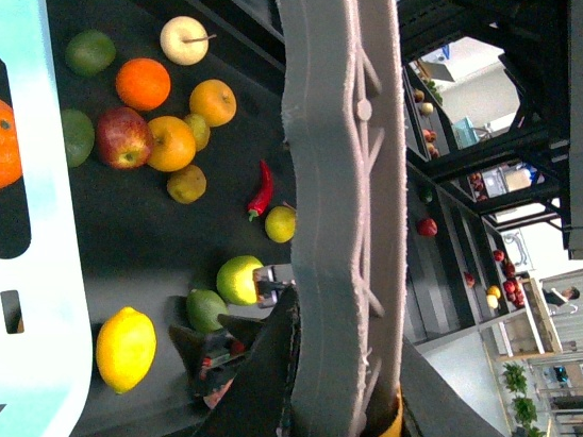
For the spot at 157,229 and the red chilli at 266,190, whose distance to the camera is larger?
The red chilli at 266,190

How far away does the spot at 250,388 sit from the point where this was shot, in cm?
6.8 centimetres

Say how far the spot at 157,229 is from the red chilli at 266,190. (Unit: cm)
26.8 centimetres

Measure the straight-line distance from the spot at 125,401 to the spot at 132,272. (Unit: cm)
15.7 centimetres

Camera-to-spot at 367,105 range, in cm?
6.2 centimetres

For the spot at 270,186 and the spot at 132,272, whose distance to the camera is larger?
The spot at 270,186

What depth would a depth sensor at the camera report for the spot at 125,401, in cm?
50.2 centimetres

